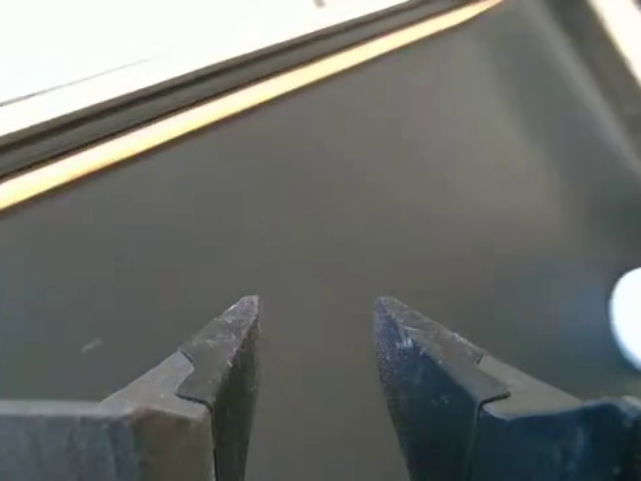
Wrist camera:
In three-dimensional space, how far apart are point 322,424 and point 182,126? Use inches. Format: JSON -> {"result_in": 9.2}
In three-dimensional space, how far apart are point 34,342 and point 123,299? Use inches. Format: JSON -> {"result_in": 2.1}
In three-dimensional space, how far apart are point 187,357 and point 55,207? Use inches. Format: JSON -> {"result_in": 9.4}
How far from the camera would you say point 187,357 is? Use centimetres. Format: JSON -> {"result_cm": 7.0}
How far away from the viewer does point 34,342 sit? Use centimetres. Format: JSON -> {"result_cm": 23.4}
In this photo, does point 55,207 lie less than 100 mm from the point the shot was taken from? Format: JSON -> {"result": false}
